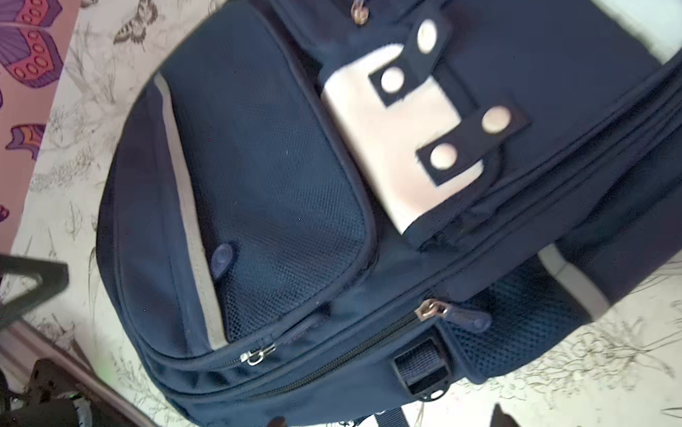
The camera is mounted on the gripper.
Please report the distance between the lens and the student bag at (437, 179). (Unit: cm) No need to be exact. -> 18
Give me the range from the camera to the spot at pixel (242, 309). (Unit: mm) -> 207
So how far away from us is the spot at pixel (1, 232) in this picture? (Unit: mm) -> 606
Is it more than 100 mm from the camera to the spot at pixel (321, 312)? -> Yes.
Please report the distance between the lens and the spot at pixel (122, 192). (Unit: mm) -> 284
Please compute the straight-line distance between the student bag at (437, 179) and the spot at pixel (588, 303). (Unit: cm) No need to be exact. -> 10
